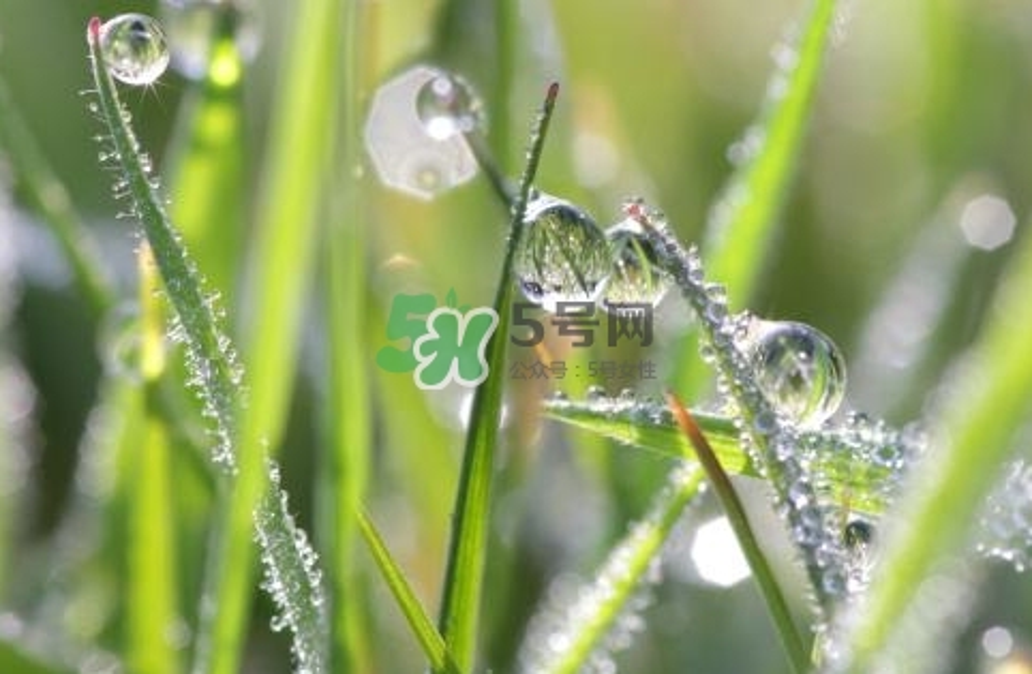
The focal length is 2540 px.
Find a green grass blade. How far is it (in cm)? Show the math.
Pixel: (724, 439)
Opposite edges: (544, 409), (891, 478)
Size in pixels = √((891 - 544)² + (478 - 409)²) = 354 px
Real size ≈ 1.0 cm
Depth = focal length × real size / size in pixels = 2540 × 1.0 / 354 = 7.2 cm
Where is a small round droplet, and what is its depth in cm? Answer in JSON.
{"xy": [562, 255], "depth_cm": 7.6}
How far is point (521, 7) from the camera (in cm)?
10.3
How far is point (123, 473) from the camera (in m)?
0.092
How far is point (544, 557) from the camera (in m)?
0.099
